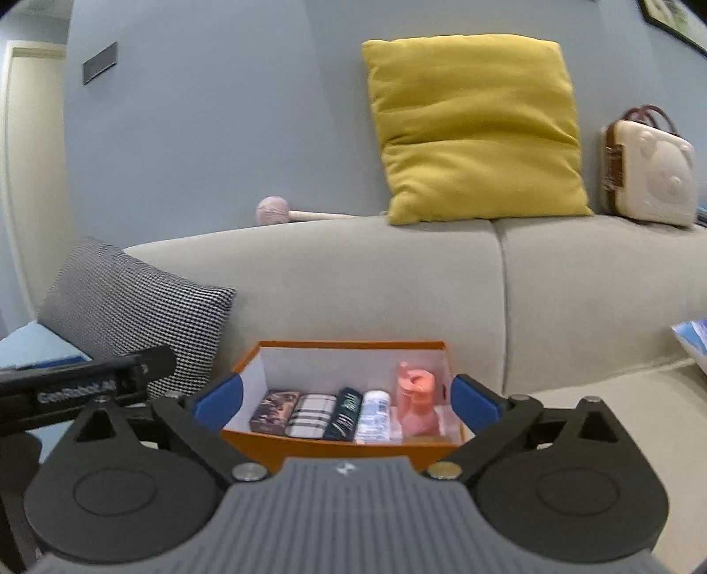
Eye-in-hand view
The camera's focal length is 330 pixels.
Q: does the camera sit more than 400 millimetres from point <408, 187>
A: yes
Q: Locate the yellow cushion with one point. Don't guess: give "missing" if it isn't shown.
A: <477, 128>
Q: Camera-wise, point <506, 145> or the pink bottle, which is closer? Don't guess: give "missing" if it isn't shown.
A: the pink bottle
Q: What's the depth to the pink-headed mallet, in millimetres? Don't guess: give "missing" if it isn't shown.
A: 688 millimetres
